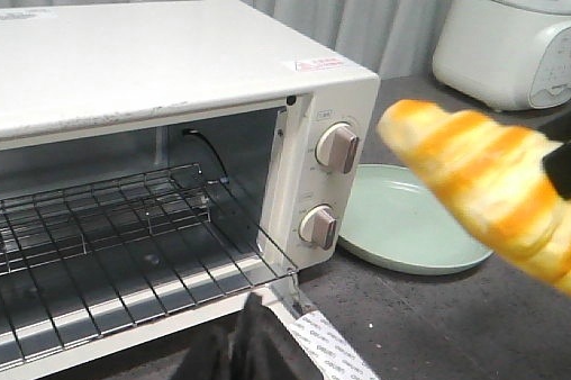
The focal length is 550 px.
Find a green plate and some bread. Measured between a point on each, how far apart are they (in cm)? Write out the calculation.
Green plate: pixel (397, 227), depth ≈ 60.7 cm
Bread: pixel (481, 168), depth ≈ 28.8 cm
Gap in the image plane ≈ 5.3 cm
Depth gap = 60.7 - 28.8 = 31.9 cm
Straight-line distance = √(gap in the image plane² + depth gap²) = √(5.3² + 31.9²) = 32.3 cm
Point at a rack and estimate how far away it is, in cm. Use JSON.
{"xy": [27, 278], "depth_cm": 45.8}
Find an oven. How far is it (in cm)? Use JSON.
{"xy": [101, 173], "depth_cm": 54.7}
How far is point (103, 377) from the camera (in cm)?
41.6
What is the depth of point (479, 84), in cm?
90.9
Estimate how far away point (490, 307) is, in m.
0.52
